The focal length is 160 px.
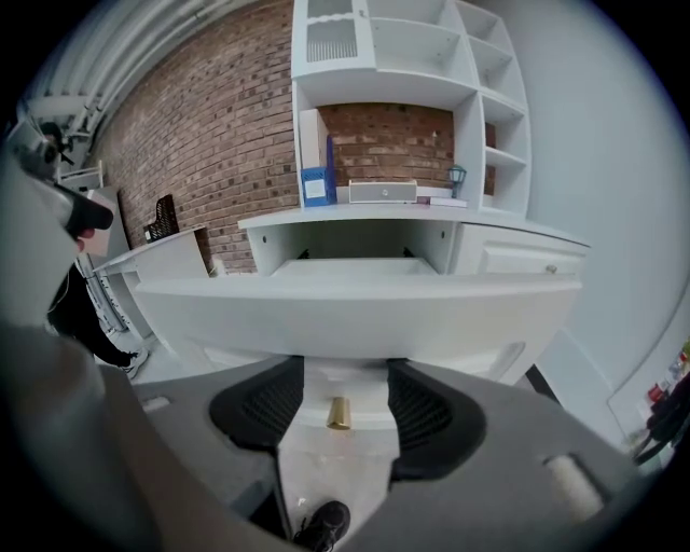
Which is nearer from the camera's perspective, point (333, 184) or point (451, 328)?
point (451, 328)

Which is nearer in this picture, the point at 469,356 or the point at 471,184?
the point at 469,356

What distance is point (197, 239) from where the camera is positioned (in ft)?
3.178

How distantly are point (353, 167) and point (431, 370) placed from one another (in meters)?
0.926

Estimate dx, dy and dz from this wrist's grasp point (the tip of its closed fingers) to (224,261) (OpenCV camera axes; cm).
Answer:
(-89.6, -16.1, 93.4)

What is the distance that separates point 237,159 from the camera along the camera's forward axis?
0.732 meters

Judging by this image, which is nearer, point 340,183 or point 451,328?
point 451,328

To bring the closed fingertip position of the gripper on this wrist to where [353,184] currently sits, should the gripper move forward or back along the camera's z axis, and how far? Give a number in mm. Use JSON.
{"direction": "forward", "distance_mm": 416}

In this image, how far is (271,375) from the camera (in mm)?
63

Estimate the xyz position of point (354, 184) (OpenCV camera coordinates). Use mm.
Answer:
(28, -319, 523)

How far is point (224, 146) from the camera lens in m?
0.688

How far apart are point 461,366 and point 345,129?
100.2cm

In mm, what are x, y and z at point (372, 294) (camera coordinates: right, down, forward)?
(12, 8, 70)

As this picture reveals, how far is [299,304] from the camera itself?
7.4 cm

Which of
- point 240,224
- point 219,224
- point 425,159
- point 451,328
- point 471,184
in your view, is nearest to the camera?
point 451,328

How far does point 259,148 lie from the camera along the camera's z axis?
712mm

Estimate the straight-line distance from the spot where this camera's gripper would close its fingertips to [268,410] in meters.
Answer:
0.058

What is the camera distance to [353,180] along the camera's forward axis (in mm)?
789

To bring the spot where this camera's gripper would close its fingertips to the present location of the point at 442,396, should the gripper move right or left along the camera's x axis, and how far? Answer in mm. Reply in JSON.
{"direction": "right", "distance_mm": 41}

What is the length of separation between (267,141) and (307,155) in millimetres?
536

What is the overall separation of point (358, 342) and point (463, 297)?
2.19 inches

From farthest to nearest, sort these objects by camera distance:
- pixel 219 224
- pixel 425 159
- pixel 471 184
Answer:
pixel 219 224 > pixel 425 159 > pixel 471 184

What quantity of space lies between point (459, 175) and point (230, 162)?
4.076ft

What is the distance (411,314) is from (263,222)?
27.9 centimetres

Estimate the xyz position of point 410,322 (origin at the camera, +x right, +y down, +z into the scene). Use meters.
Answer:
(0.031, 0.022, 0.073)

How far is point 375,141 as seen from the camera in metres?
0.689

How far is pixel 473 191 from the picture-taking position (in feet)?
1.720
